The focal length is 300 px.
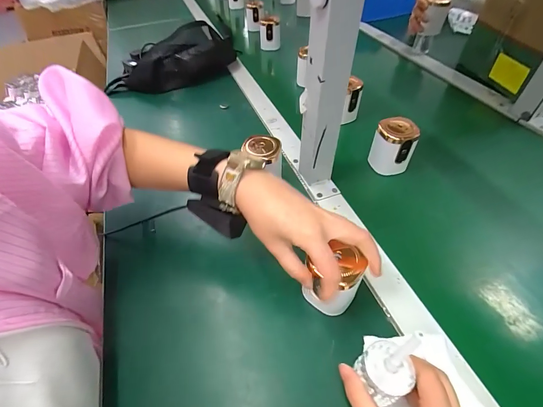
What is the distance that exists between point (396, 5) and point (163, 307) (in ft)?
3.91

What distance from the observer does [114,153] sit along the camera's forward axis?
0.983 feet

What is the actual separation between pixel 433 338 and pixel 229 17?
4.495ft

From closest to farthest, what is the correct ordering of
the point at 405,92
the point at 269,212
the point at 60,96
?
the point at 269,212, the point at 60,96, the point at 405,92

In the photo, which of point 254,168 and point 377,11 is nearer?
point 254,168

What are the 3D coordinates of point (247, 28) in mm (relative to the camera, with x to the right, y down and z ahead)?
(-88, -635, 1050)

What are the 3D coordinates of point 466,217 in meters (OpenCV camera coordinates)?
(0.300, 0.021, 0.470)

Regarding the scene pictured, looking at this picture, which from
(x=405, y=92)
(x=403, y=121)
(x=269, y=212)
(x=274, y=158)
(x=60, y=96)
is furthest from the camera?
(x=405, y=92)

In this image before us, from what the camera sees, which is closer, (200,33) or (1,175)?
(1,175)

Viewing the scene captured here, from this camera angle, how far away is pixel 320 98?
0.36m

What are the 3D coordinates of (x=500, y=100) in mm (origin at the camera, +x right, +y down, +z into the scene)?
(475, -215, 630)

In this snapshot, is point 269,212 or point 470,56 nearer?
point 269,212

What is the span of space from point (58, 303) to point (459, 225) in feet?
1.71

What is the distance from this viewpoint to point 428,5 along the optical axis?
0.72 meters

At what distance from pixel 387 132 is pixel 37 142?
43.0cm

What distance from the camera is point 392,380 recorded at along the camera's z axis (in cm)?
23.9

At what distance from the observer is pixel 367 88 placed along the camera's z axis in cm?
118.0

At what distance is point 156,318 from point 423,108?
2.812ft

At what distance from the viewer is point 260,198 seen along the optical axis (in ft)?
0.87

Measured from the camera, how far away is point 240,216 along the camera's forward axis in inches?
12.11

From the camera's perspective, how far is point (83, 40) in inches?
44.57

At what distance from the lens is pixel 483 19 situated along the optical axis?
0.68m

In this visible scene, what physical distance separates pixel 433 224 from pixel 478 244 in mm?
66
